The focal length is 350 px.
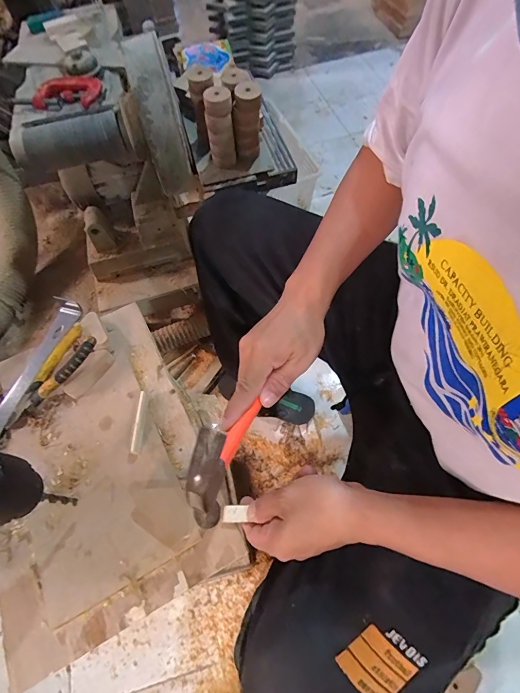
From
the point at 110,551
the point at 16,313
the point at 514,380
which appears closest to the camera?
the point at 514,380

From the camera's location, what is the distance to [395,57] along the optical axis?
1.778m

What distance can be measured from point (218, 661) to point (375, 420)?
63.5cm

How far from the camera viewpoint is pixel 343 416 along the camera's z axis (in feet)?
2.989

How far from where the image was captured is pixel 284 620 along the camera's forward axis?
0.330 m

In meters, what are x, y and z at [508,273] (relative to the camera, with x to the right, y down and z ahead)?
(0.145, -0.043, 0.207)

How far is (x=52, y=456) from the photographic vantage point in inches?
16.78

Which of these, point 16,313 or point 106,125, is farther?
point 16,313

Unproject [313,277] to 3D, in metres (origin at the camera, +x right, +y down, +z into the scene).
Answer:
(0.058, -0.075, 0.386)

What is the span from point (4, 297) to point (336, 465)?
41.86 inches

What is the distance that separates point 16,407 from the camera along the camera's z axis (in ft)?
1.487

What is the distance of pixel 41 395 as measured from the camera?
44.0 centimetres

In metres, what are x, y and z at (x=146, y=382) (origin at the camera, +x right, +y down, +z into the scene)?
(-0.150, 0.047, 0.470)

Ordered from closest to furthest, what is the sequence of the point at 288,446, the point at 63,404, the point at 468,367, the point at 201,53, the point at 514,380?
the point at 514,380 < the point at 468,367 < the point at 63,404 < the point at 288,446 < the point at 201,53

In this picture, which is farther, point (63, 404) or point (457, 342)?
point (63, 404)

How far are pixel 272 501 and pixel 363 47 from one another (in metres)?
2.227

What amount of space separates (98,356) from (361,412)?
0.346 m

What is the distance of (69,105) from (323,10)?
7.259 ft

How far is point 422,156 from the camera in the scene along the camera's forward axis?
10.24 inches

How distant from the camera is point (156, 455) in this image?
0.419m

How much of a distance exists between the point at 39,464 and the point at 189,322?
1.965 ft

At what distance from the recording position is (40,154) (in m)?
0.611

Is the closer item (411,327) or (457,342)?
(457,342)
